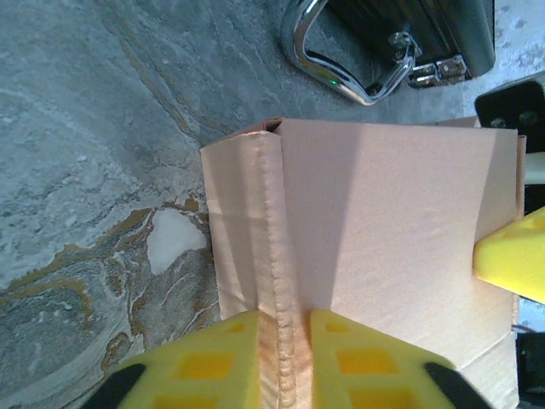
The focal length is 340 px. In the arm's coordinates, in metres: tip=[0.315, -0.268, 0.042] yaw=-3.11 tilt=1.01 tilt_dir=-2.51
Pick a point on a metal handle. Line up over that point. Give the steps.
Metal handle: pixel (301, 13)
Going straight down, the gripper lands at: (281, 330)
Gap right in the image ≈ 0.028 m
Gap up in the image ≈ 0.110 m
Image right, in the arm's axes = (cos(yaw), sin(yaw)) = (cos(-3.11), sin(-3.11)) = (-1.000, -0.032)
Image up, in the arm's axes = (-sin(yaw), cos(yaw)) = (0.032, -1.000)
Move = gap right × image right + gap up × image up = 0.028 × (-1.000, -0.032) + 0.110 × (0.032, -1.000) = (-0.024, -0.111) m
Target = tip + move = (0.315, -0.268) + (-0.024, -0.111) = (0.291, -0.379) m
Length of the move = √((-0.024)² + (-0.111)²) = 0.114 m
Lined up already (within 0.02 m)? 0.114 ≥ 0.02, so no
